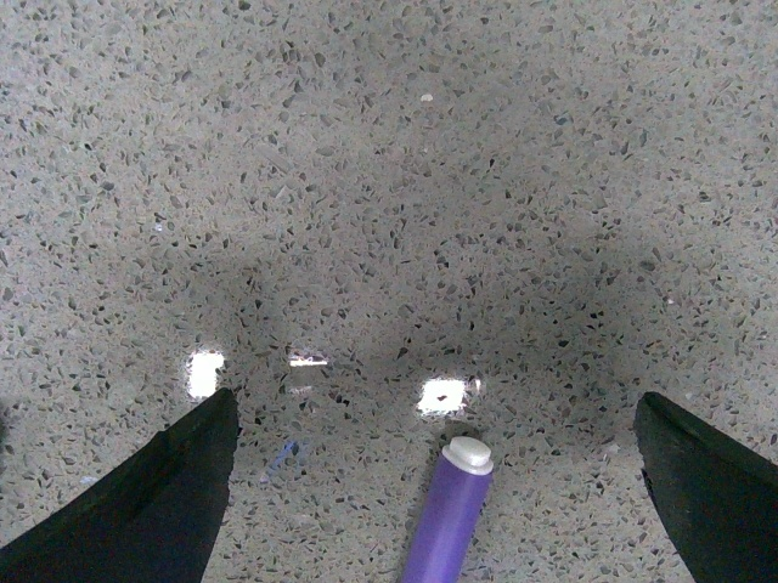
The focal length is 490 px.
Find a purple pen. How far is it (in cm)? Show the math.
Location: (463, 470)
Edge pixels: (425, 506), (476, 522)
Span in the image = √((476 - 425)² + (522 - 506)²) = 53 px
Real span ≈ 1.4 cm
Distance = focal length · real span / span in the image = 490 · 1.4 / 53 = 12.9 cm
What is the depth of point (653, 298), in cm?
13.8
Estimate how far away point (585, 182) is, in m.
0.134
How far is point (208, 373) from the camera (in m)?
0.132
